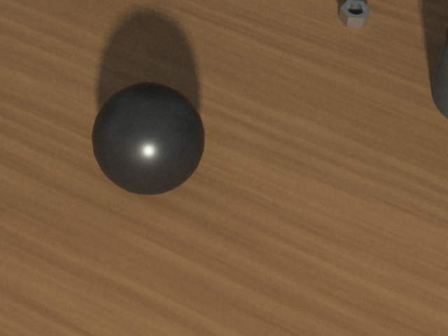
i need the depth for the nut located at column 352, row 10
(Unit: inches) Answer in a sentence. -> The nut located at column 352, row 10 appears at a camera distance of 23.7 in.
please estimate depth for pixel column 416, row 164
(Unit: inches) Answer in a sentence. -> Looking through the camera, pixel column 416, row 164 is about 20.8 in away.
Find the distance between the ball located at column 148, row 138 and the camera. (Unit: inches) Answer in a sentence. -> Seen from the camera, the ball located at column 148, row 138 lies at a depth of 18.3 in.
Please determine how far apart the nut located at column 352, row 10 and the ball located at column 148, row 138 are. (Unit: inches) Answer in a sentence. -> The straight-line distance between the nut located at column 352, row 10 and the ball located at column 148, row 138 is 7.7 in.
